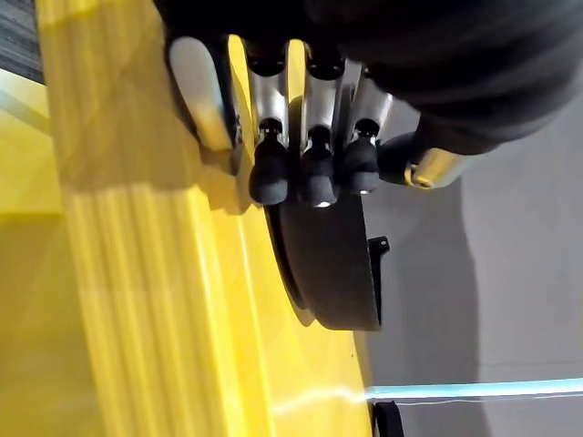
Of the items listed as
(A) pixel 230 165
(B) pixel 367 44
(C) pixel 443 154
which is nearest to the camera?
(B) pixel 367 44

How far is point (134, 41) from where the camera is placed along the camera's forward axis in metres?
0.079

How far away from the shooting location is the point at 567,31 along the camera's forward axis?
39mm

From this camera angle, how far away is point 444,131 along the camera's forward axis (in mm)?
69

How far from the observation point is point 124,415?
86 mm

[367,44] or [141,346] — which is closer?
[367,44]

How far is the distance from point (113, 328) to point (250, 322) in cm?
4.1

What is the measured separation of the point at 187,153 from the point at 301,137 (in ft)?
0.131

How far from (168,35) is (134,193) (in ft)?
0.135

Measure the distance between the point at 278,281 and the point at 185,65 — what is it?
3.46 inches

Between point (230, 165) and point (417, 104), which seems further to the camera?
point (230, 165)

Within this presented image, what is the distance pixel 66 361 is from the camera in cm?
16.4

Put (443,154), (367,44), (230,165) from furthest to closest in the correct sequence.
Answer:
(230,165) → (443,154) → (367,44)

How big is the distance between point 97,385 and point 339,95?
0.374 ft

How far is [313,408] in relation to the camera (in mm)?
157

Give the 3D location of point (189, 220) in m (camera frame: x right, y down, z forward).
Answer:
(-0.031, -0.004, 0.081)

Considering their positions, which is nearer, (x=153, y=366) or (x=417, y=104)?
(x=417, y=104)

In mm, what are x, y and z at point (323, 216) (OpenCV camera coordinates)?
(11, -8, 117)

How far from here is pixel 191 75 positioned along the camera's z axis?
7.0 cm

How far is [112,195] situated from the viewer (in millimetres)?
82

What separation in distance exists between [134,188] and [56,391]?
0.154 metres

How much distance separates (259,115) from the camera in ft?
0.300

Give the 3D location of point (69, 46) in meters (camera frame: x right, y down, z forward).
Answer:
(-0.065, -0.054, 0.081)
